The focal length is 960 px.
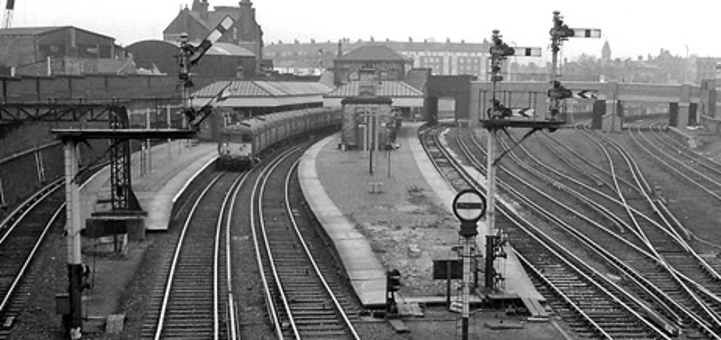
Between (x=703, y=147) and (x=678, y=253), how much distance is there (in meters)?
39.8

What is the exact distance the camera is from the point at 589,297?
21678 millimetres

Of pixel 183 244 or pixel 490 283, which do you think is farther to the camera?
pixel 183 244

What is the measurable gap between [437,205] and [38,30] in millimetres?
52081

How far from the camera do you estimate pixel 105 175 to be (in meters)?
42.0

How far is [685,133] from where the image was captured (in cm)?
7318

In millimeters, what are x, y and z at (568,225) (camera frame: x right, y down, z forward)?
(6913, 1838, 31547)

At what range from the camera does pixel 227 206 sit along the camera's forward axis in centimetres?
3583

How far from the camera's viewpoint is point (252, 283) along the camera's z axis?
2309 cm

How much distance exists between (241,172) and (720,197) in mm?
23267

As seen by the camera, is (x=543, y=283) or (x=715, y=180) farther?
(x=715, y=180)

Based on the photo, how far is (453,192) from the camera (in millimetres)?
39601

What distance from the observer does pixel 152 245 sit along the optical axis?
1092 inches

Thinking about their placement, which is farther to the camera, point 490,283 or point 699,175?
point 699,175

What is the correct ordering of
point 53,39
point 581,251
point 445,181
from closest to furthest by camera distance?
point 581,251
point 445,181
point 53,39

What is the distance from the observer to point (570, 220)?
32.9 metres

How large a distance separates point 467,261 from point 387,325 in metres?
2.98

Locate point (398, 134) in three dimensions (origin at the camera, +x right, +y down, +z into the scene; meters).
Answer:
(2.75, -2.52, 68.68)

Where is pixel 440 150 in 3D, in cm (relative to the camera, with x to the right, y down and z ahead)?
(488, -118, 5796)

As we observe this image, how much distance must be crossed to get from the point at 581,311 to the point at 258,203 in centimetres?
1898

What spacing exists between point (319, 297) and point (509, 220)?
12.2 meters

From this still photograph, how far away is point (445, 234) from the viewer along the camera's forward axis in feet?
95.1

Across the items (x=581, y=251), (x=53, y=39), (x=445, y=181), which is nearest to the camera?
(x=581, y=251)
